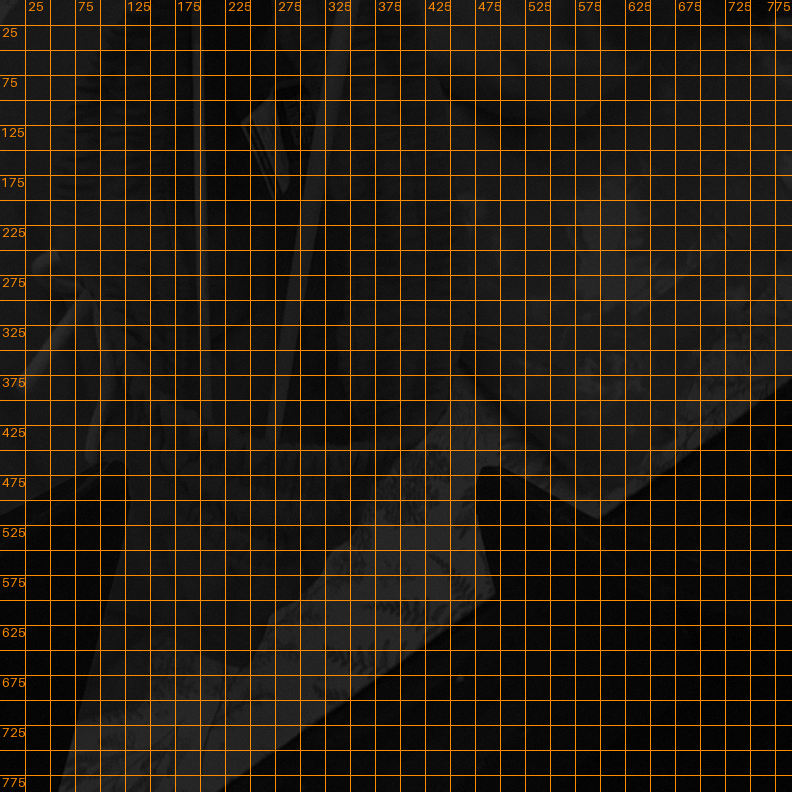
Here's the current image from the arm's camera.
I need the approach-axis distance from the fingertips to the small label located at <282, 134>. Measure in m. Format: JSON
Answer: {"answer_m": 0.159}
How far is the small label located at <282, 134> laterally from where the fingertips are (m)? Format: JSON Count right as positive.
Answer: {"right_m": -0.009}
